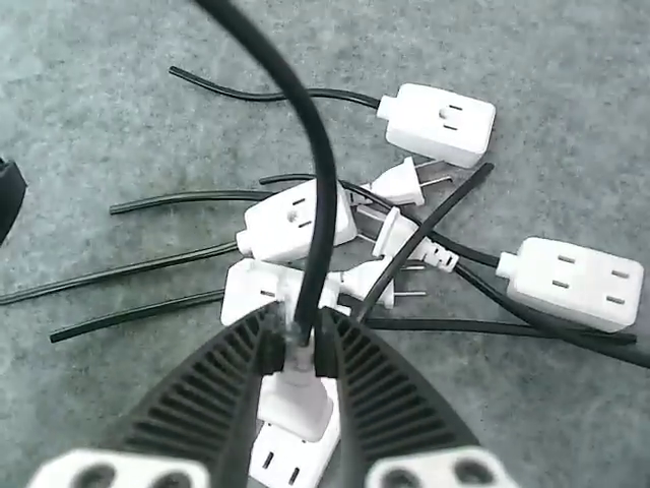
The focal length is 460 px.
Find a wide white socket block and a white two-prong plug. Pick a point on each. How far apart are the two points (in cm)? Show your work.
Wide white socket block: at (573, 283), depth ≈ 19.7 cm
White two-prong plug: at (297, 400), depth ≈ 13.0 cm
Difference in the image plane ≈ 11.7 cm
Depth difference = 19.7 - 13.0 = 6.7 cm
Distance = √(difference in the image plane² + depth difference²) = √(11.7² + 6.7²) = 13.5 cm
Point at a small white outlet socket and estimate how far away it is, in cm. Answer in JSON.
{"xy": [277, 464], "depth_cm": 18.5}
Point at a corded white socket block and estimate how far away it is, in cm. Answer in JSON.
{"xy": [301, 221], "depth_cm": 21.2}
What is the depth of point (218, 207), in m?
0.249
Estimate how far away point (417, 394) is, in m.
0.093
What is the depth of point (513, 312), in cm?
20.8
